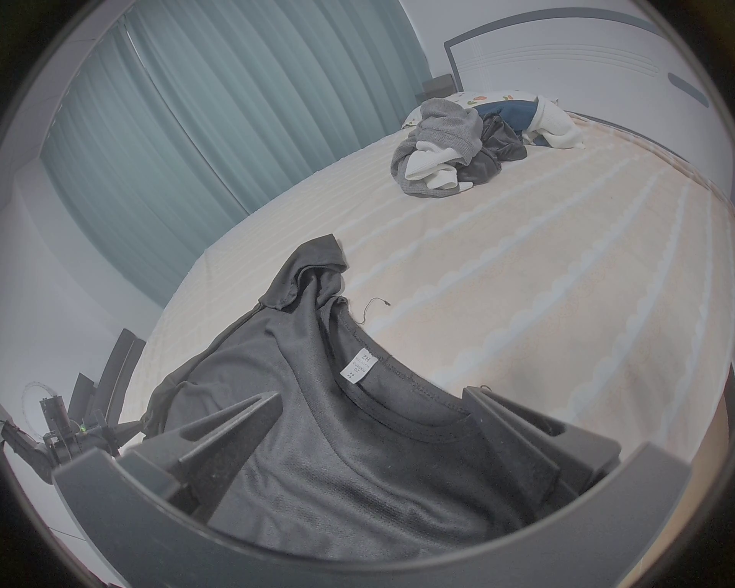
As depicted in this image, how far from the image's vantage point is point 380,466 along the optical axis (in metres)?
0.109

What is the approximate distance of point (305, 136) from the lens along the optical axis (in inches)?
43.32

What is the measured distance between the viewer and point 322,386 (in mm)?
158

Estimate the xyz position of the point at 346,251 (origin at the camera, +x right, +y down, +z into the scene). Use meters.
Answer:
(-0.032, -0.067, 0.303)

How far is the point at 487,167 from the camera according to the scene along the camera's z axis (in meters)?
0.264

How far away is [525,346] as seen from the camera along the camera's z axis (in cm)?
12.6

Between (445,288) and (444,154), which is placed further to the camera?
(444,154)

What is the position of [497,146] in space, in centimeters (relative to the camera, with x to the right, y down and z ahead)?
(26.5, -30.2, 29.9)

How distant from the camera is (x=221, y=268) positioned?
59.9 centimetres

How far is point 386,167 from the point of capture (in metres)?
0.520

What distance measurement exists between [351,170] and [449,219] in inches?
23.03

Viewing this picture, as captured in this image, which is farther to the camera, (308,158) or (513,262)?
(308,158)

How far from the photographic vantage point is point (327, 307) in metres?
0.220

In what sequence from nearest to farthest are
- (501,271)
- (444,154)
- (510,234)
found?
(501,271), (510,234), (444,154)

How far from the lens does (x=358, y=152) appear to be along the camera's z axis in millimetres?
943

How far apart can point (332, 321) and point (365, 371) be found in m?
0.071

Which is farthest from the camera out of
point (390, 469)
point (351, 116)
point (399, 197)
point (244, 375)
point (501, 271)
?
point (351, 116)

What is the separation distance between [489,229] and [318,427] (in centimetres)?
27.7

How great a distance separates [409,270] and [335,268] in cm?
10.0

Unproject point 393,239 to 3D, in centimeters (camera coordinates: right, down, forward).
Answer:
(3.7, -7.7, 27.5)

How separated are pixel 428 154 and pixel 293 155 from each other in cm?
131.6

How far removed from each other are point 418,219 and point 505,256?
0.140m
